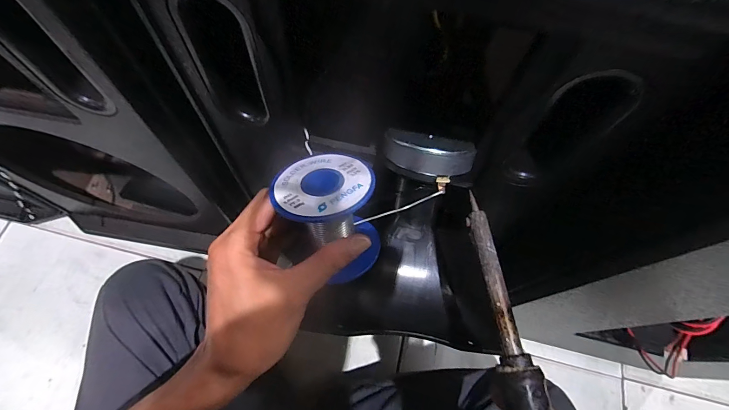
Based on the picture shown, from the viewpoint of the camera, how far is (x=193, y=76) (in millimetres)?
283

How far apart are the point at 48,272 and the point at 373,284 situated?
672 millimetres

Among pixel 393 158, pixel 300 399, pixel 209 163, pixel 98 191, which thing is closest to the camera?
pixel 393 158

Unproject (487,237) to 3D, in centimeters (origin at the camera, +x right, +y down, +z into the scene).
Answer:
(8.4, 2.2, 23.6)

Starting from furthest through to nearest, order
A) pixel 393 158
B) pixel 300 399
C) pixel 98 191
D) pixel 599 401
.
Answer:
pixel 98 191 > pixel 599 401 > pixel 300 399 > pixel 393 158

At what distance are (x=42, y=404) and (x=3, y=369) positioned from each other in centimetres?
9.1

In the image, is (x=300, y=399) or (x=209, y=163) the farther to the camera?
(x=300, y=399)

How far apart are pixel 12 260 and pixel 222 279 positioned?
0.719m

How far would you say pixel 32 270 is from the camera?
2.083 feet

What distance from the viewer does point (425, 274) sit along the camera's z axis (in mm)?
318

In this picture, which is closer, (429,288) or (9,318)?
(429,288)

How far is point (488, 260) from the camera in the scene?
23.1 centimetres

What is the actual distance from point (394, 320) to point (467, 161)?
149 mm

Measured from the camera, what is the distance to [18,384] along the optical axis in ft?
1.854

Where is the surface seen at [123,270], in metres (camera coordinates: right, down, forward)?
(-0.298, 0.081, 0.428)

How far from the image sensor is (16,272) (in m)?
0.634

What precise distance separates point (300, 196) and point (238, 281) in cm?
6.3

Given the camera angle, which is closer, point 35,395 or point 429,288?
point 429,288

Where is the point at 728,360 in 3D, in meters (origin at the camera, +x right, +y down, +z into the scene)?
(0.443, 0.190, 0.420)

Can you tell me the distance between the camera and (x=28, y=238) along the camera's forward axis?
2.157 ft

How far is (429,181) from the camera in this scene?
0.914 feet

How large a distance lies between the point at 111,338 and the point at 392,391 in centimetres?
36.2

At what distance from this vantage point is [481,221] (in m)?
0.240
